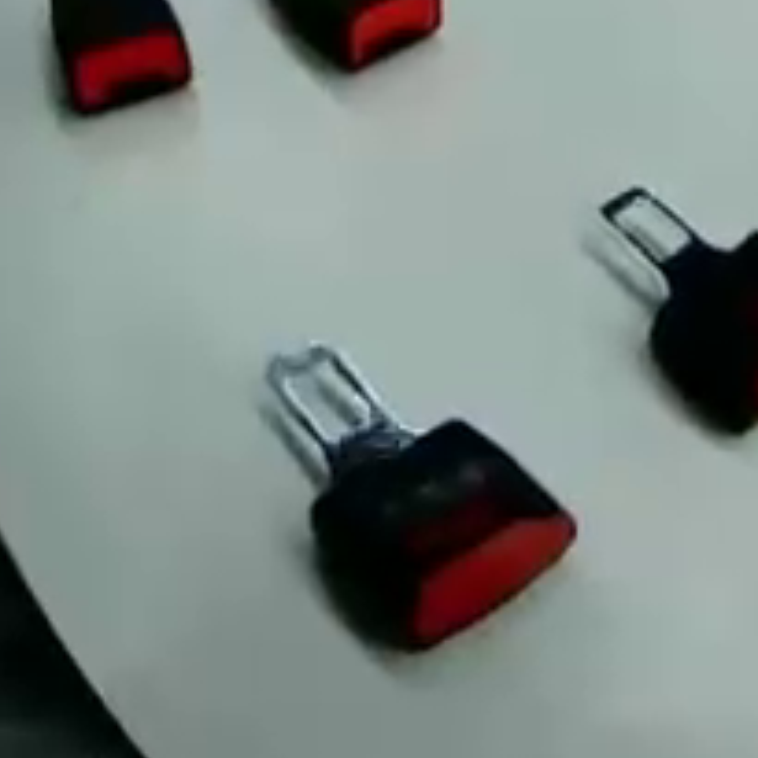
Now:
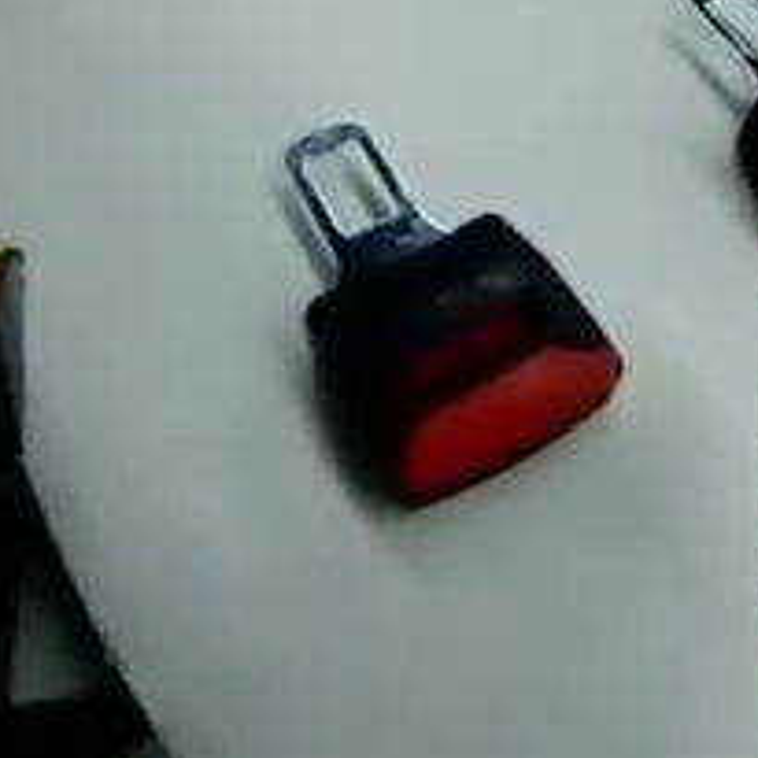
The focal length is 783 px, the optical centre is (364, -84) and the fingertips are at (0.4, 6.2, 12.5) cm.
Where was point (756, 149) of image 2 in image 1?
[667, 341]
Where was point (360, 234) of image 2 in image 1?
[343, 441]
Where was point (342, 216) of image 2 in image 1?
[324, 426]
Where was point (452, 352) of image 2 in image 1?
[444, 526]
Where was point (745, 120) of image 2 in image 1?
[656, 316]
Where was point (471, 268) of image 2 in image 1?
[449, 463]
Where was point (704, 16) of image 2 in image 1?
[614, 227]
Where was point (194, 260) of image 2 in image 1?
[197, 471]
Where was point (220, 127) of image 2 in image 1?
[197, 354]
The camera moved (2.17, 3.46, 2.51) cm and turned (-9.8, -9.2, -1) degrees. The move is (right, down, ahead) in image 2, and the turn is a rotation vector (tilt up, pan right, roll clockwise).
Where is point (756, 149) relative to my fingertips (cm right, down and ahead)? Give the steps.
Same point in image 1: (667, 341)
Lens distortion: too large to triangulate
Estimated depth: about 16.1 cm
Right of the camera: about 9.1 cm
Down from the camera: about 5.5 cm
Offset = (right, down, depth) - fingertips = (9.1, 5.5, 16.1) - (0.4, 6.2, 12.5) = (8.7, -0.7, 3.6) cm
Is that point where the fingertips would close? no
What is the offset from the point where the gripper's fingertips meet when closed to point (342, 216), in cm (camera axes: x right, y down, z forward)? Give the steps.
Same point in image 1: (324, 426)
Lens distortion: too large to triangulate
Estimated depth: about 17.2 cm
Right of the camera: about -0.5 cm
Down from the camera: about 6.9 cm
Offset = (right, down, depth) - fingertips = (-0.5, 6.9, 17.2) - (0.4, 6.2, 12.5) = (-0.9, 0.7, 4.7) cm
Is that point where the fingertips would close? no
